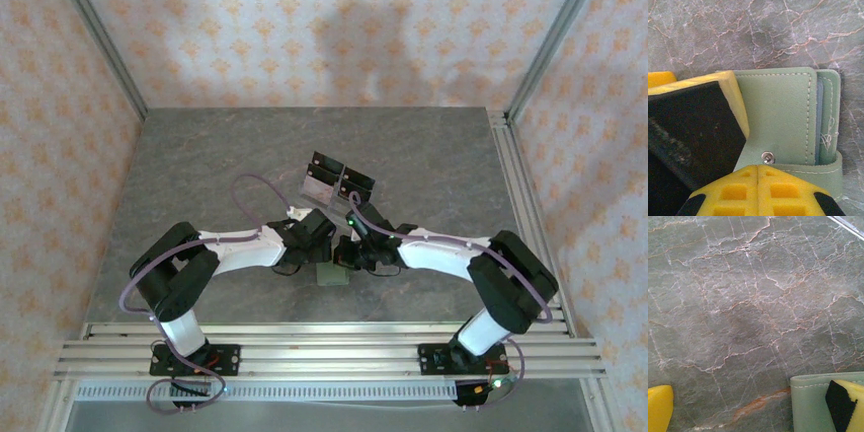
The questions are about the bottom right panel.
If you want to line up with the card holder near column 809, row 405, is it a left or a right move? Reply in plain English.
The card holder near column 809, row 405 is positioned to the gripper's right.

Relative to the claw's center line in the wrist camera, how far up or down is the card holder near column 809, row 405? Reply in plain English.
The vertical component of the card holder near column 809, row 405's offset from the gripper axis, in the wrist image, is 0.008 m down.

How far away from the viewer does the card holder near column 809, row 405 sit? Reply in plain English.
The card holder near column 809, row 405 lies at roughly 0.095 m from the camera.

